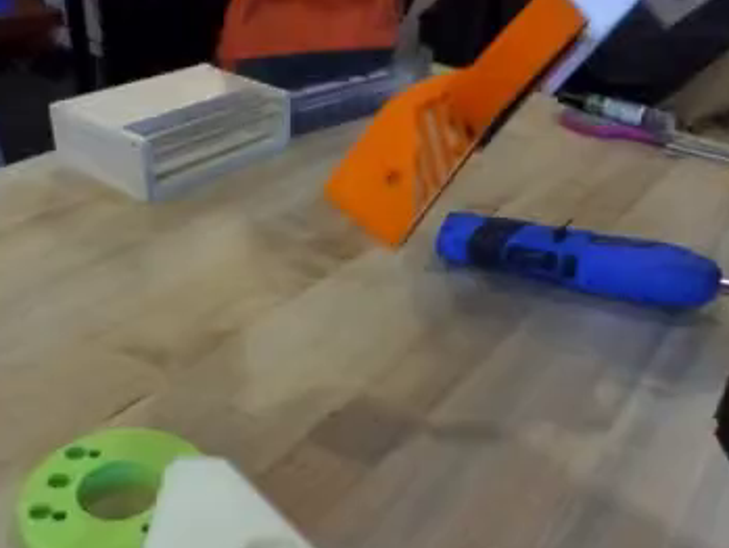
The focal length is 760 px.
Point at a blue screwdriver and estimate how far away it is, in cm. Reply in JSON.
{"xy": [583, 258], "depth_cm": 54.2}
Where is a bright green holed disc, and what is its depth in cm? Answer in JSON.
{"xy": [103, 505], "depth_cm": 36.2}
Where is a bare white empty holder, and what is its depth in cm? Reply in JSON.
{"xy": [170, 134], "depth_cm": 62.6}
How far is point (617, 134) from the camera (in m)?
0.845
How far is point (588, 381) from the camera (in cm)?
48.0
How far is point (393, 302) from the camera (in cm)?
53.5
